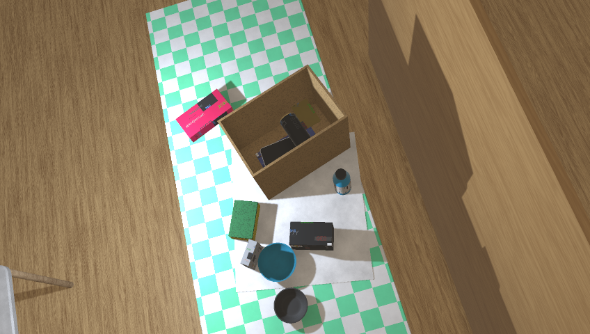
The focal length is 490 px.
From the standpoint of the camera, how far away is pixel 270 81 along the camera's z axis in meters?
1.63

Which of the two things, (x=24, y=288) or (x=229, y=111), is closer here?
(x=229, y=111)

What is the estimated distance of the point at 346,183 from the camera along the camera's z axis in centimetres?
137.6

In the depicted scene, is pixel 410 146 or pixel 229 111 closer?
pixel 229 111

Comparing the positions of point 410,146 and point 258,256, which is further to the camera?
point 410,146

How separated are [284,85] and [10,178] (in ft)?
6.05

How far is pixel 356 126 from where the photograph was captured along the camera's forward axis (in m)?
2.34

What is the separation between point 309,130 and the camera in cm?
149.9

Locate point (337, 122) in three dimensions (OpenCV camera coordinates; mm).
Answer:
(112, -118, 1301)

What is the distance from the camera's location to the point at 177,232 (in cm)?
228.4

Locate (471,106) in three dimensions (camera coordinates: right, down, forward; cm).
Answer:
(44.2, -15.1, 122.4)

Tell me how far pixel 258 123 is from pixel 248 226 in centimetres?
31.1

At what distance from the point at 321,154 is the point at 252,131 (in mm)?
233

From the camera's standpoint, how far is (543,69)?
90.70 inches

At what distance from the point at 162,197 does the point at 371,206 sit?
1.00 m

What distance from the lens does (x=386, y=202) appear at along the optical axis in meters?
2.19

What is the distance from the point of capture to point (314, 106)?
1569 millimetres

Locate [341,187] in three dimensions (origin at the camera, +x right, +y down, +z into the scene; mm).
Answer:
(132, 58, 1390)

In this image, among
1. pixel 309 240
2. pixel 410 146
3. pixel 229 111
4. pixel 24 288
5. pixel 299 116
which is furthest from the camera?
pixel 24 288

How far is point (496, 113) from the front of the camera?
42.51 inches

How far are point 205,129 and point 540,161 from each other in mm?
1001

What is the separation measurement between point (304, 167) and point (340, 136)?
140 mm

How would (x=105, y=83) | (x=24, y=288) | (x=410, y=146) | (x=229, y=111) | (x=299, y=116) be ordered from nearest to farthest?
1. (x=299, y=116)
2. (x=229, y=111)
3. (x=410, y=146)
4. (x=24, y=288)
5. (x=105, y=83)
